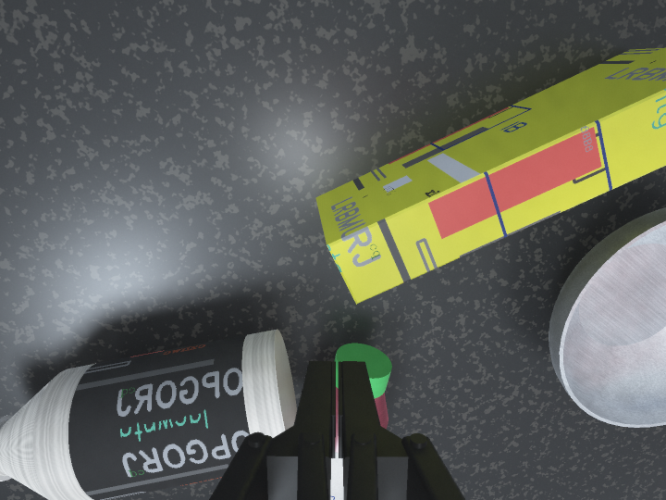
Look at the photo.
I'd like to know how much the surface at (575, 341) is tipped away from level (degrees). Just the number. 25
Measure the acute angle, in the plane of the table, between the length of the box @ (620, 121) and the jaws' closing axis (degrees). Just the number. 25
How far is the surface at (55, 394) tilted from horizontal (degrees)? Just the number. 74
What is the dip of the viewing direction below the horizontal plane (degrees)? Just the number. 67
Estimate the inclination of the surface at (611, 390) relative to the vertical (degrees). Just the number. 45
